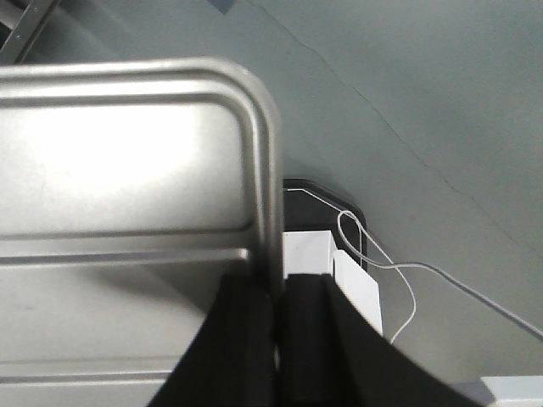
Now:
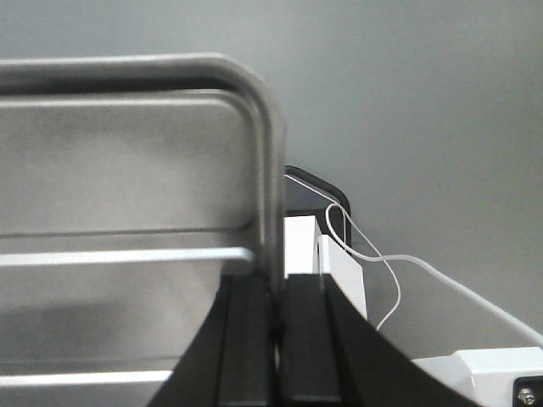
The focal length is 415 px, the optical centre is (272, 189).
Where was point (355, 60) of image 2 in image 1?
[375, 77]
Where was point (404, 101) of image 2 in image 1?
[424, 118]
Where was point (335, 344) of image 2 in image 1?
on the gripper
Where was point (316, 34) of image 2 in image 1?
[338, 50]
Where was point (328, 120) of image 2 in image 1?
[347, 135]
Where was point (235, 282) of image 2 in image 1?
on the gripper
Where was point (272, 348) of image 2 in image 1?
on the gripper
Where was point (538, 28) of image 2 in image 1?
out of view
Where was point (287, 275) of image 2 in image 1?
on the gripper
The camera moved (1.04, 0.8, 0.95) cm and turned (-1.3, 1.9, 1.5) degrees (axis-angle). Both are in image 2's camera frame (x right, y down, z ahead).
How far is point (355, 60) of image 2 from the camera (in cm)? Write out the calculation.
In image 1: (375, 77)
Lens distortion: small
With the camera's turn undone = (375, 77) rotated by (1.3, -1.9, -1.5) degrees = (358, 65)
Parallax in y = 65 - 60 = 5 px, too small to triangulate
Depth ~ 92.0 cm
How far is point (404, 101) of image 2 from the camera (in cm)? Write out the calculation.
In image 1: (424, 118)
Lens distortion: small
With the camera's turn undone = (424, 118) rotated by (1.3, -1.9, -1.5) degrees = (407, 105)
Parallax in y = 105 - 101 = 4 px, too small to triangulate
Depth ~ 92.8 cm
